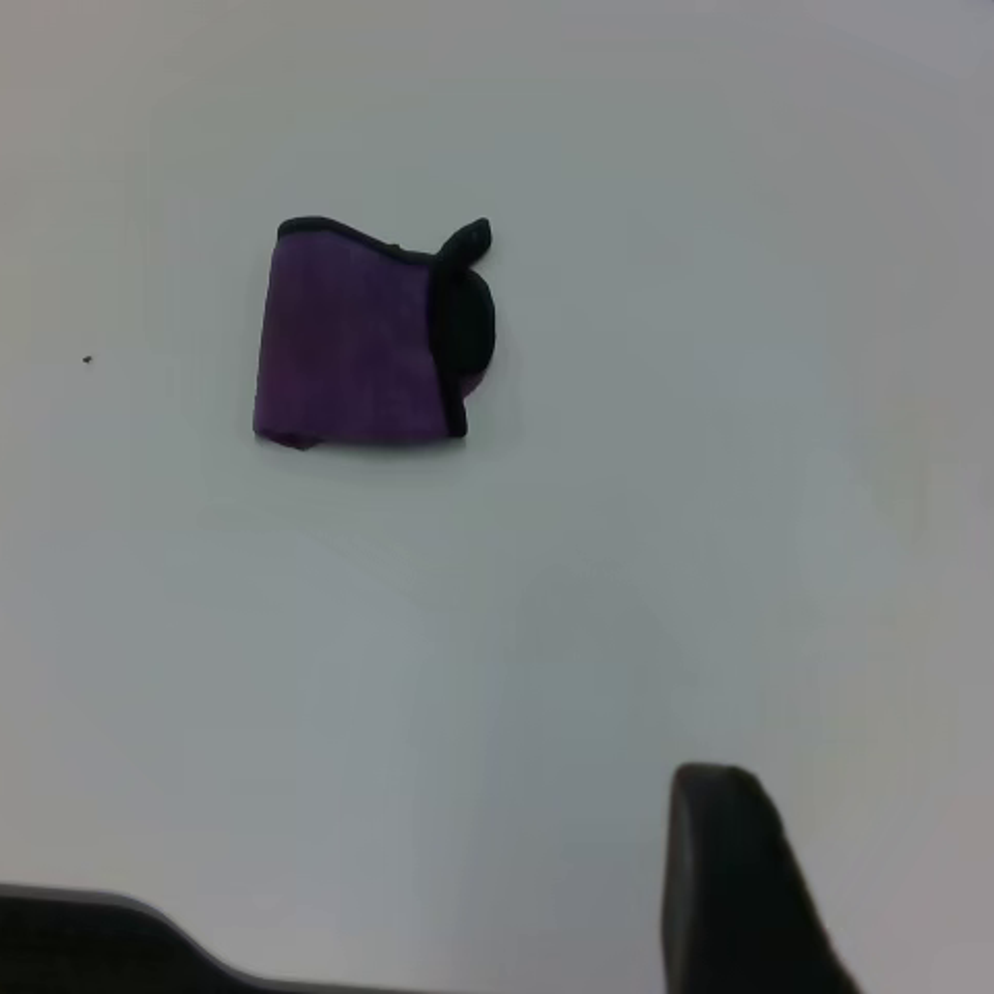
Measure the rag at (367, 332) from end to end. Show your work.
Real span ≈ 11.4 cm
Edges: (262, 331), (496, 334)
Span in pixels = sqrt((496 - 262)^2 + (334 - 331)^2) = 234 px
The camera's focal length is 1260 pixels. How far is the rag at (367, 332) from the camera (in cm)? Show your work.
Distance = focal length * real span / span in pixels = 1260 * 11.4 / 234 = 61.4 cm
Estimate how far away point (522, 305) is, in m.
0.620
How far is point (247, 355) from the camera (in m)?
0.599
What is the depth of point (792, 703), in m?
0.510
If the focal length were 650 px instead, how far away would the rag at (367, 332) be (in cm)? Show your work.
Distance = focal length * real span / span in pixels = 650 * 11.4 / 234 = 31.7 cm
